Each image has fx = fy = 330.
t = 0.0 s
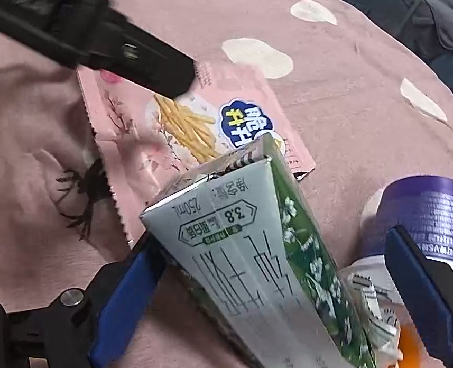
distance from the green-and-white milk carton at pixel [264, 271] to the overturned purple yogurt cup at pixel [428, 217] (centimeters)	10
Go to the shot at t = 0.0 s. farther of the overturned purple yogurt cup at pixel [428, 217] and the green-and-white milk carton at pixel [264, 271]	overturned purple yogurt cup
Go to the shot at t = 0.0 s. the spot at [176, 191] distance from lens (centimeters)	10
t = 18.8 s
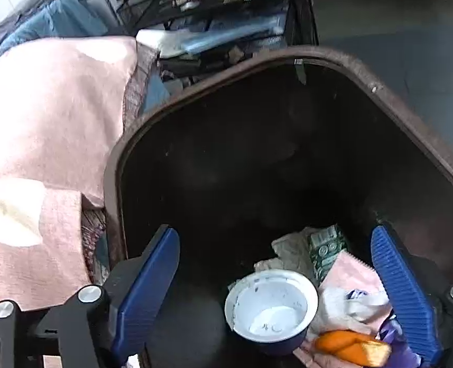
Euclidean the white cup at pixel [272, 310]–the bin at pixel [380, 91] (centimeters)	27
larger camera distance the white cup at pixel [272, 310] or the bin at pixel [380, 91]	white cup
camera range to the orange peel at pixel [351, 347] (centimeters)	28
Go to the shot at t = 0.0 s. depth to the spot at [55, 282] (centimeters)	12
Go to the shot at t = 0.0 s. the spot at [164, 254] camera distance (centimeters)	11
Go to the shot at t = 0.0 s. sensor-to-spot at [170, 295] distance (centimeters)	12
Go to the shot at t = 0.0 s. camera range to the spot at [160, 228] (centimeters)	10
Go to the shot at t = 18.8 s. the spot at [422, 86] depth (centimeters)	102
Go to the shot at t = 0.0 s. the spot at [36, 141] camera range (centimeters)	16
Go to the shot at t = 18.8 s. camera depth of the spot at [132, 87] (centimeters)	35
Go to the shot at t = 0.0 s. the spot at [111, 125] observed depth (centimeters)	14
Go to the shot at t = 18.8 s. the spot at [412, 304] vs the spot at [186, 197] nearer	spot at [412, 304]
